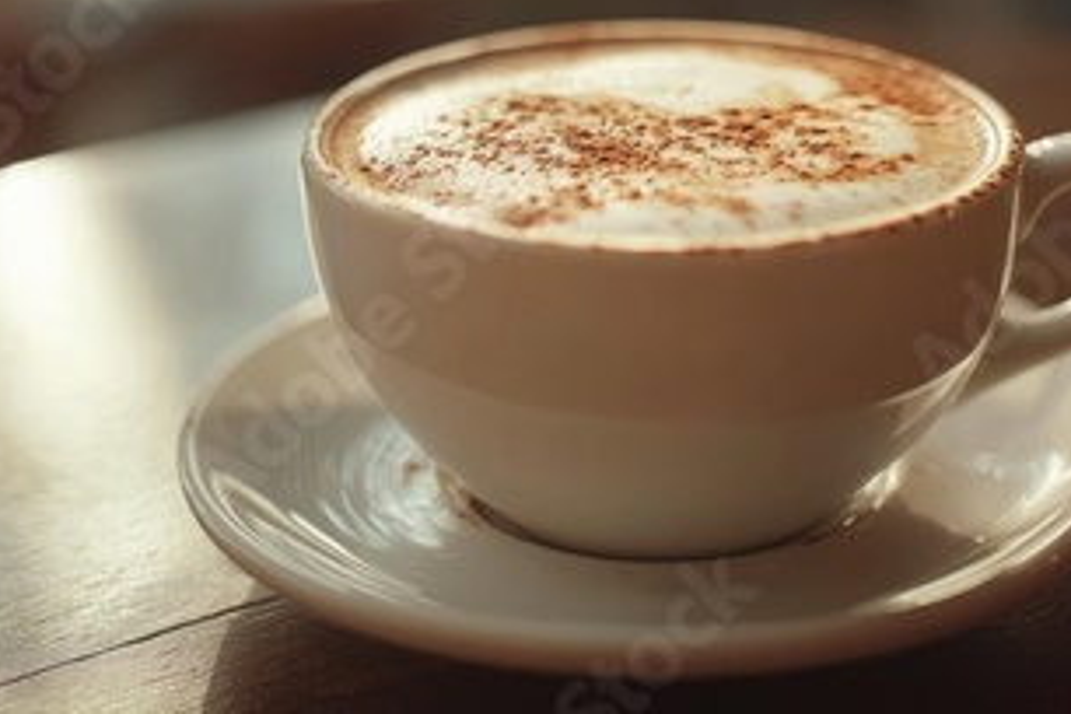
### Could you tell me how long the cappuccino seen at [670, 141] is in the real world (m)? A rough figure will do. Tell me briefly.
Looks like 0.11 meters.

### Along the viewing direction, how far away is the white saucer seen at [642, 617] (m)? A rough figure will do. Tell me briefly.
0.47 meters from the camera.

